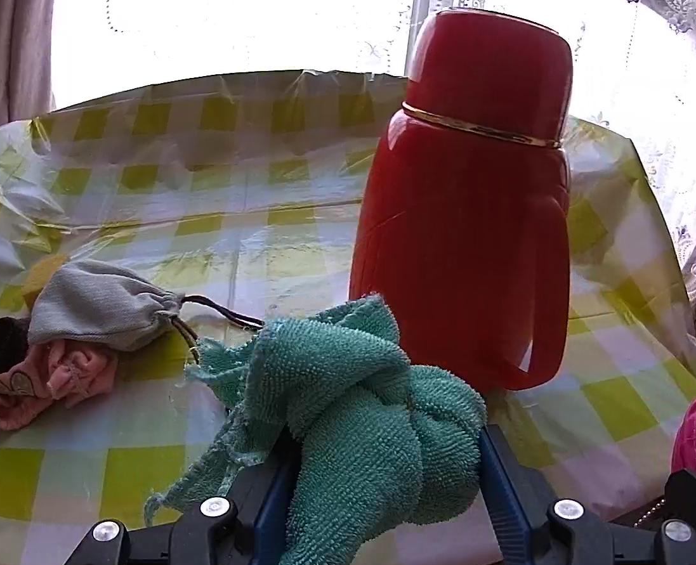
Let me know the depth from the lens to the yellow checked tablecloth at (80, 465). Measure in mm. 185 millimetres.
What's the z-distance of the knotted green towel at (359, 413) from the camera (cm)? 9.1 centimetres.
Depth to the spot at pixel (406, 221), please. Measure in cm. 19.6 centimetres.
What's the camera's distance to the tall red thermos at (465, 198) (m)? 0.177 metres.
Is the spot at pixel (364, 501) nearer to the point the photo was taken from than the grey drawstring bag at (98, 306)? Yep.
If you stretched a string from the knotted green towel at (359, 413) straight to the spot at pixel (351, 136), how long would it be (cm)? 55.5 centimetres.
